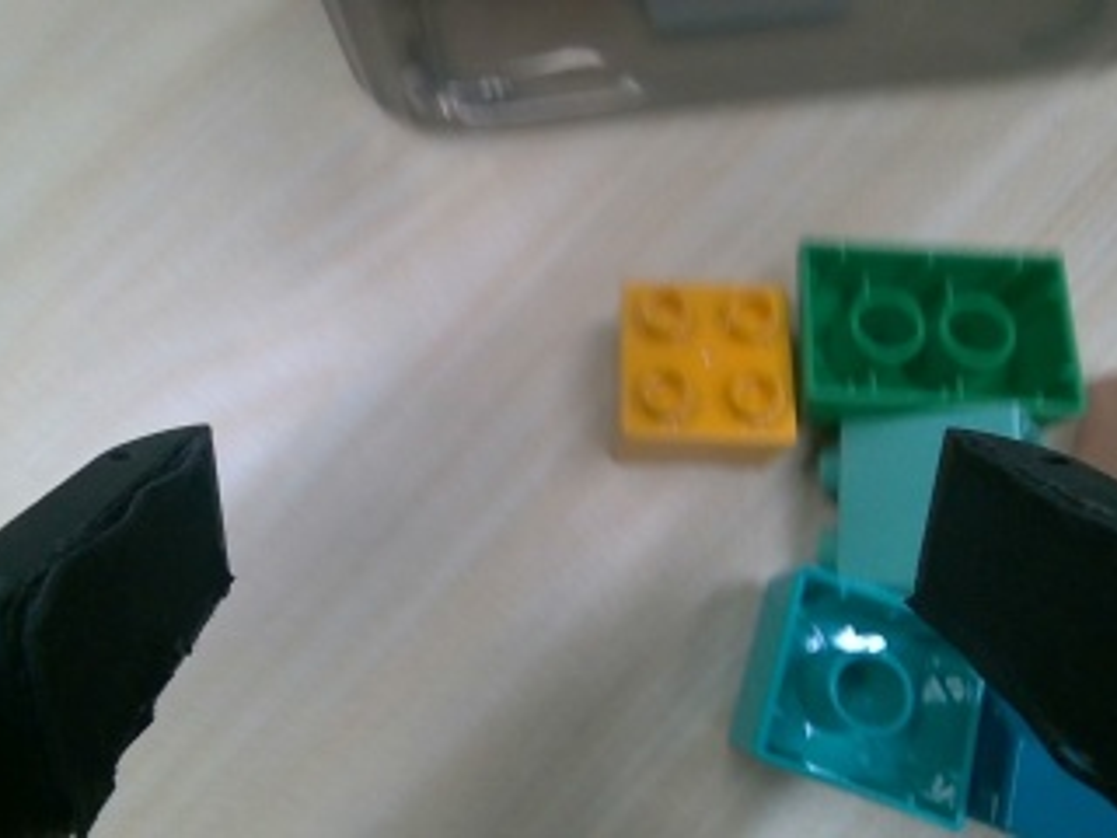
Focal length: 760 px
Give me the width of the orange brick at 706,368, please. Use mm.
Somewhere near 31mm.
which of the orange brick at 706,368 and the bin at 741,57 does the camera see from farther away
The bin is further.
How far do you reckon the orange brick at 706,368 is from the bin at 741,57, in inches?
I'd say 3.6in.
